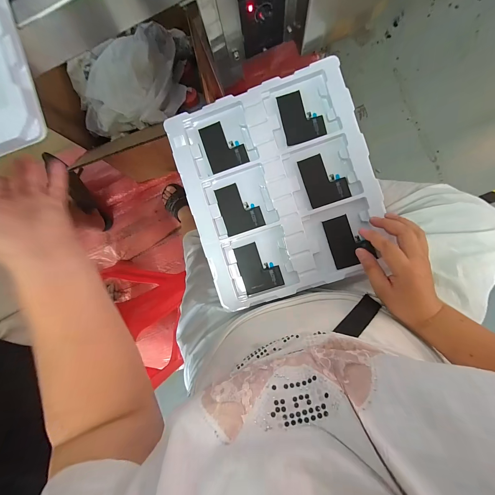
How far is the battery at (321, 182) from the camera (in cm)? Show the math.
Opposite edges: (316, 155), (332, 203)
Actual size ≈ 7.8 cm
Size in the image = sqrt((332 - 316)^2 + (203 - 155)^2) = 51 px
Focal length ≈ 240 px
Depth = focal length * actual size / size in the image = 240 * 7.8 / 51 = 36.7 cm
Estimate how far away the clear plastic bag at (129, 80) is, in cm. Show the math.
Opposite edges: (73, 88), (191, 47)
Actual size ≈ 33.4 cm
Size in the image = sqrt((191 - 73)^2 + (88 - 47)^2) = 125 px
Depth = focal length * actual size / size in the image = 240 * 33.4 / 125 = 64.1 cm
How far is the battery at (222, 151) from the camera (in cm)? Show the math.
Opposite edges: (215, 123), (231, 168)
Actual size ≈ 7.6 cm
Size in the image = sqrt((231 - 215)^2 + (168 - 123)^2) = 48 px
Depth = focal length * actual size / size in the image = 240 * 7.6 / 48 = 38.0 cm
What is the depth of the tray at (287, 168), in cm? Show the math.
Opposite edges: (250, 88), (316, 287)
Actual size ≈ 31.9 cm
Size in the image = sqrt((316 - 250)^2 + (287 - 88)^2) = 210 px
Depth = focal length * actual size / size in the image = 240 * 31.9 / 210 = 36.5 cm
